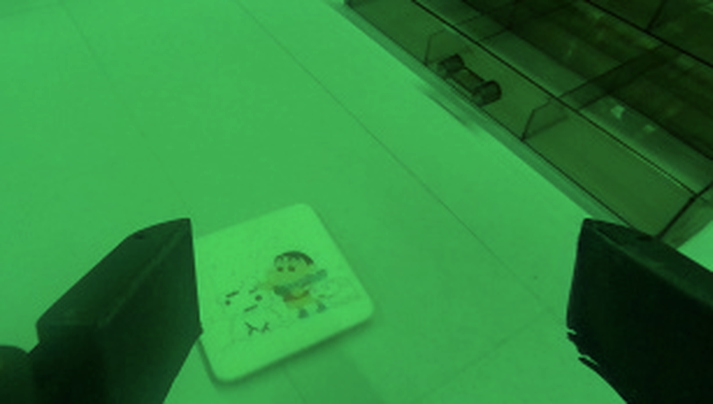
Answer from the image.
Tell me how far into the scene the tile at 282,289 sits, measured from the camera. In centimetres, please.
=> About 17.5 cm
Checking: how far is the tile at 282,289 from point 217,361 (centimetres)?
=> About 3.3 cm
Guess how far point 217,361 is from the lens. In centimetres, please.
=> About 15.7 cm
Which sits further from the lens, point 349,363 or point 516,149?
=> Point 516,149
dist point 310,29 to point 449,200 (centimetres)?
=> About 14.7 cm
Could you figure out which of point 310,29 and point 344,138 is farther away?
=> Point 310,29
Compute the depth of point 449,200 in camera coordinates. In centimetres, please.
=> About 21.6 cm
